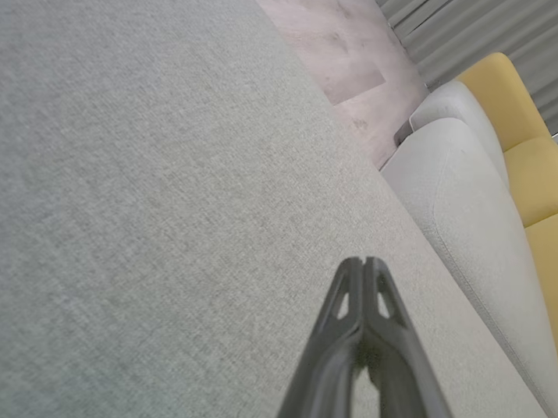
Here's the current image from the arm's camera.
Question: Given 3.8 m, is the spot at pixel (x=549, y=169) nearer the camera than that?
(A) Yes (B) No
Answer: A

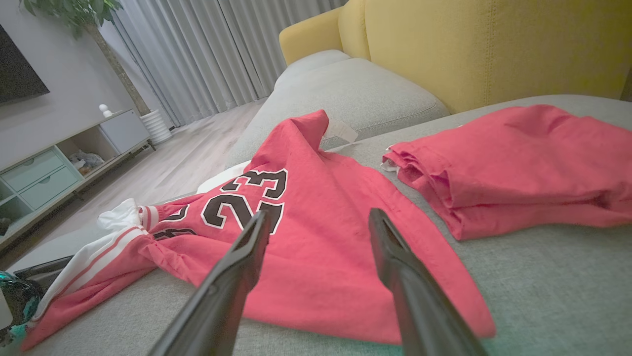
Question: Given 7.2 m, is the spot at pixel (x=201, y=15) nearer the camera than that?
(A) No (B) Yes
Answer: B

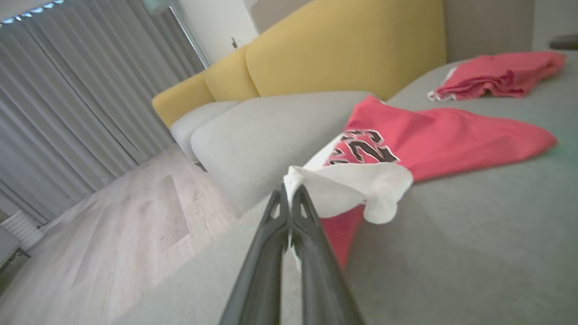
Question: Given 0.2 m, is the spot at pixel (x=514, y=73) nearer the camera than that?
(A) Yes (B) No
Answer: B

